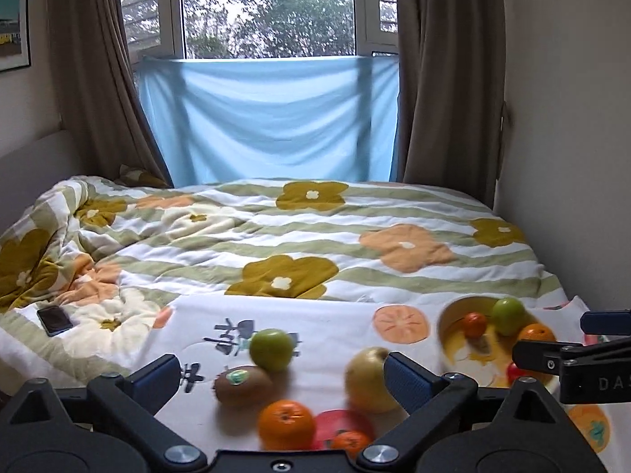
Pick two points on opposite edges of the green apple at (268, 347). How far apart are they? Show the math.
Actual size ~ 5.3 cm
Edges: (249, 340), (292, 358)
Size in pixels = sqrt((292 - 249)**2 + (358 - 340)**2) = 47 px
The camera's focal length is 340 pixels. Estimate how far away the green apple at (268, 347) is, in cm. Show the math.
Distance from the camera = focal length * actual size / size in pixels = 340 * 5.3 / 47 = 38.3 cm
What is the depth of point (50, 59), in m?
1.099
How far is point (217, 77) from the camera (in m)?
1.380
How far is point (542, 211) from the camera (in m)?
0.979
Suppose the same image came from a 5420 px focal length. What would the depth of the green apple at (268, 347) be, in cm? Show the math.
Distance from the camera = focal length * actual size / size in pixels = 5420 * 5.3 / 47 = 611.2 cm
